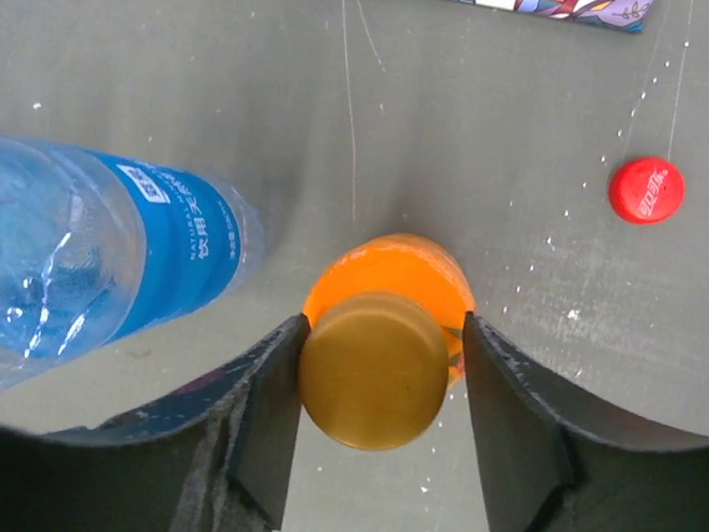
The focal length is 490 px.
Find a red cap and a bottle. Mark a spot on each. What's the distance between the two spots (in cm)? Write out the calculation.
Red cap: pixel (649, 187), depth ≈ 21.5 cm
Bottle: pixel (117, 246), depth ≈ 12.9 cm
Gap across the image ≈ 18.8 cm
Depth gap = 21.5 − 12.9 = 8.6 cm
Distance = √(gap across the image² + depth gap²) = √(18.8² + 8.6²) = 20.7 cm
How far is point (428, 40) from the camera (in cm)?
22.9
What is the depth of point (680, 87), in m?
0.220
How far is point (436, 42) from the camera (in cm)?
22.8
